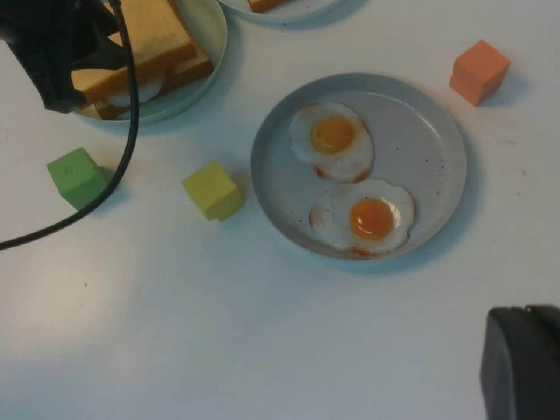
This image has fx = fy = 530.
The distance between the camera and the surface at column 328, row 256 comes out to 421 millimetres.
Of the surface at column 493, row 158 and the surface at column 508, row 335, nearest the camera position is the surface at column 508, row 335.
The distance between the lens and the surface at column 279, row 308 is 428 millimetres.
The distance between the lens and the surface at column 403, row 311 is 416 millimetres.
The surface at column 118, row 328 sits 436 millimetres from the camera.
